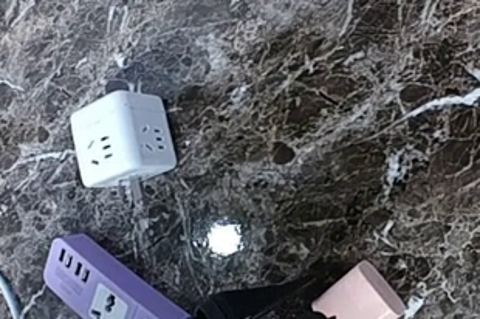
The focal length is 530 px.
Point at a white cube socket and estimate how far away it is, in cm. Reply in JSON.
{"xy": [121, 133], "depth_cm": 35.0}
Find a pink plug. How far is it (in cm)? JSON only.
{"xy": [363, 304], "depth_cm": 31.3}
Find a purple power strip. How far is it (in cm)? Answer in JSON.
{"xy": [104, 291], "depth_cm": 38.7}
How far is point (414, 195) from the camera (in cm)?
33.1
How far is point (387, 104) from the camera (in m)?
0.339
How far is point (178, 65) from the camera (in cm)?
40.0
